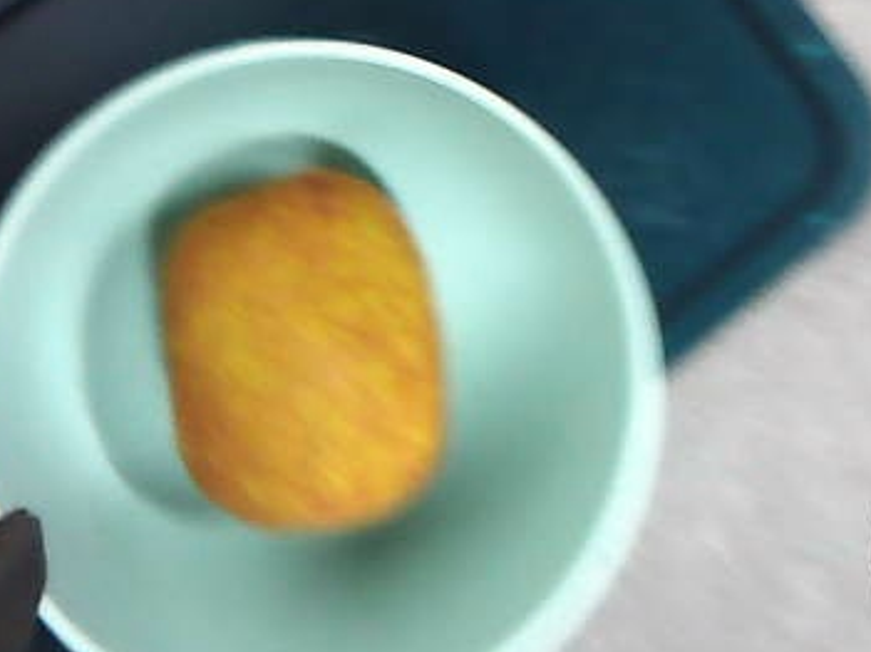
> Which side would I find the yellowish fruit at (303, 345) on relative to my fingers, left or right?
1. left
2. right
1. left
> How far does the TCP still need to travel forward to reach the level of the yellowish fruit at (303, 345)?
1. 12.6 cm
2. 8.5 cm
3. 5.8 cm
2. 8.5 cm
